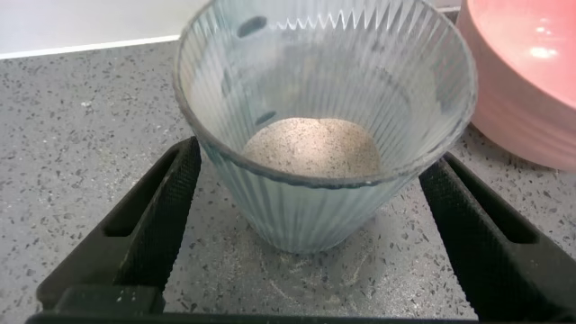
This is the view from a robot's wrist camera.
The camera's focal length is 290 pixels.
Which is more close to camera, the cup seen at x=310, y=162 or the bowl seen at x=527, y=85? bowl
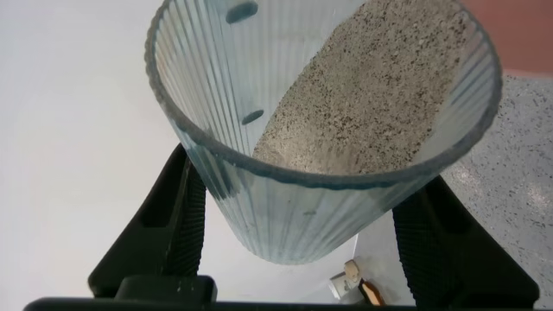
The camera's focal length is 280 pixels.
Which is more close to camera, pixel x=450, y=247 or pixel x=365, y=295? pixel x=450, y=247
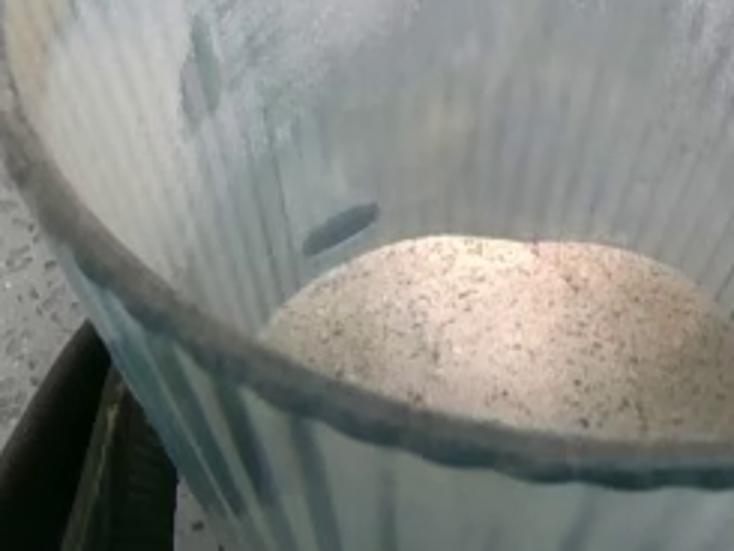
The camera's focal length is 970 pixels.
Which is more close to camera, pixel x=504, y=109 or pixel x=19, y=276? pixel x=504, y=109
